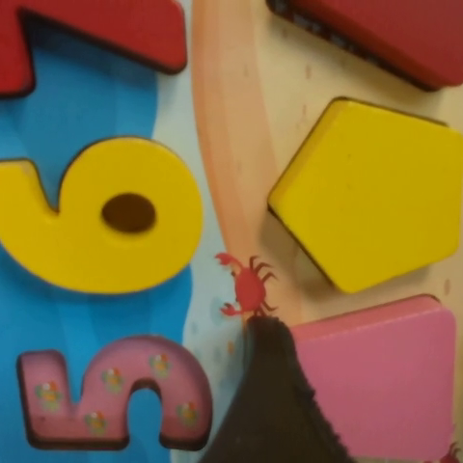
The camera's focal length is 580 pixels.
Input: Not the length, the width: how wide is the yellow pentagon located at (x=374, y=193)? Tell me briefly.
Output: Just about 3.5 centimetres.
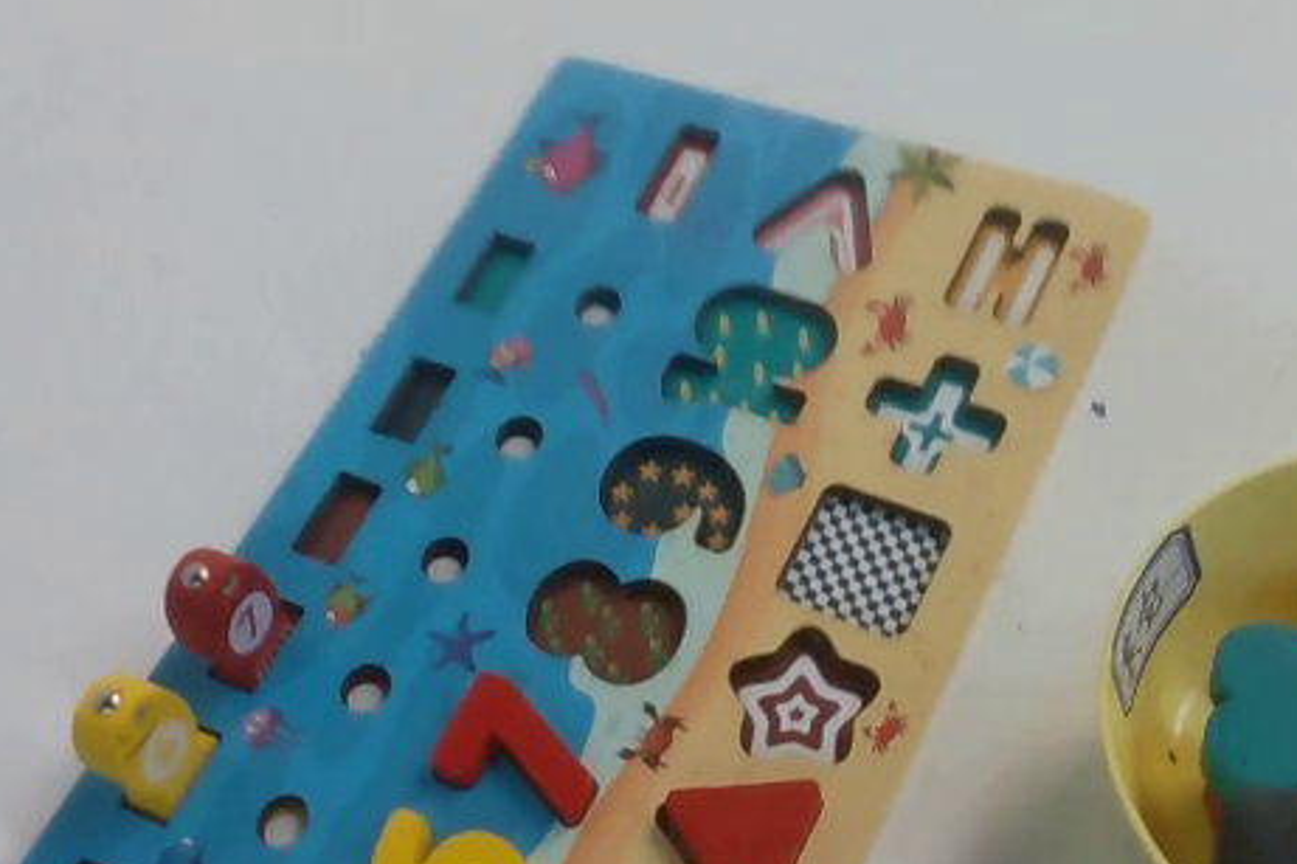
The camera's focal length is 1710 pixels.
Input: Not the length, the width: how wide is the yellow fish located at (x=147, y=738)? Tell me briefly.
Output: Just about 2.4 centimetres.
